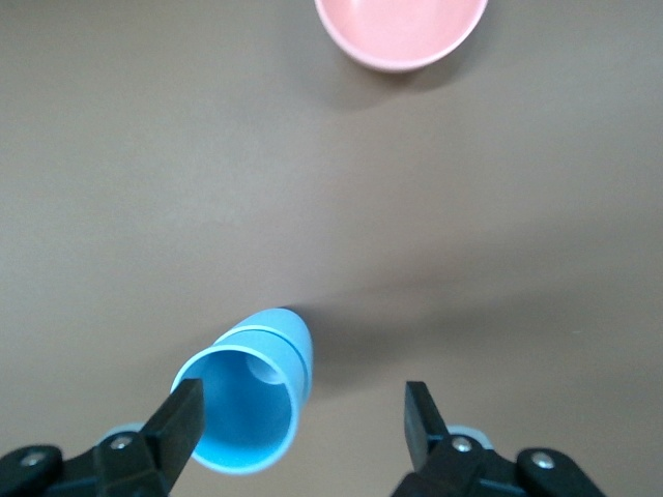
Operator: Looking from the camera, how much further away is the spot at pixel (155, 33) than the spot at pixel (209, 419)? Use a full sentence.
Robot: The additional distance from the camera to the spot at pixel (155, 33), beyond the spot at pixel (209, 419), is 4 inches.
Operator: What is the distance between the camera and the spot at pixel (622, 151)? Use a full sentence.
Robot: The distance from the camera to the spot at pixel (622, 151) comes out to 14 inches.
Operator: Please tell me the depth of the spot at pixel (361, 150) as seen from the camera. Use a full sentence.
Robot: The spot at pixel (361, 150) appears at a camera distance of 15 inches.
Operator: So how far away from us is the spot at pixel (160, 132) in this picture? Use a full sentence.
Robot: The depth of the spot at pixel (160, 132) is 15 inches.
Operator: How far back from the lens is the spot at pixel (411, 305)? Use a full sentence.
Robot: The estimated depth of the spot at pixel (411, 305) from the camera is 15 inches.
